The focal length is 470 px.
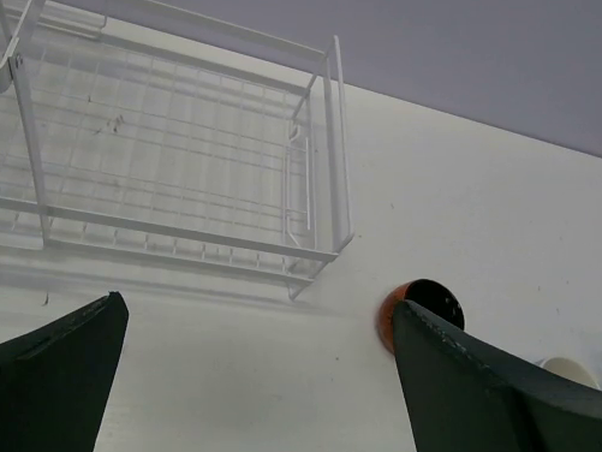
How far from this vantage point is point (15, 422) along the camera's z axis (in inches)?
3.28

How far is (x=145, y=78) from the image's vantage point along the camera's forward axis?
1.856 ft

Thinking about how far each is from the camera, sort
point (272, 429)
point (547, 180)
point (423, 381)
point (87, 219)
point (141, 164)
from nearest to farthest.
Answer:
point (423, 381) < point (87, 219) < point (272, 429) < point (141, 164) < point (547, 180)

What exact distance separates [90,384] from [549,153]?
0.869 m

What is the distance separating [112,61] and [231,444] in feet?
1.479

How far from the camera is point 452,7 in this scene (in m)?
0.616

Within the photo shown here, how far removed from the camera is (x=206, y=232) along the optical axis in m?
0.361

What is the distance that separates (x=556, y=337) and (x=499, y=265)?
11.4cm

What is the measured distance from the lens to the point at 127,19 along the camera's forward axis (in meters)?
0.602

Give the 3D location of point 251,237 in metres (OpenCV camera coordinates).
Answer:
(-0.054, 0.013, 0.511)

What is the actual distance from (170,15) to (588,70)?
0.595 meters

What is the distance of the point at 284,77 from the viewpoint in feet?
2.171

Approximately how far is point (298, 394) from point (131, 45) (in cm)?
46.0

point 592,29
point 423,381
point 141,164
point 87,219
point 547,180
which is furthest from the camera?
point 547,180

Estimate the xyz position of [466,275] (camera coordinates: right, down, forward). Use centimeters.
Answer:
(20.9, 6.3, 60.2)

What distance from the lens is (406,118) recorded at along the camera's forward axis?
2.364 ft

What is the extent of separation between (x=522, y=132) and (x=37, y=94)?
732mm

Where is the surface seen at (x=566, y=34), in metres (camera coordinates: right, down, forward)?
(0.355, -0.256, 0.659)

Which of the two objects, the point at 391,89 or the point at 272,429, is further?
the point at 391,89

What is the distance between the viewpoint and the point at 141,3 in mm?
532

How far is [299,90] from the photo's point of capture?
0.658 meters

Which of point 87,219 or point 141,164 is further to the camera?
point 141,164

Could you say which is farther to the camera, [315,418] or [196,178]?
[196,178]
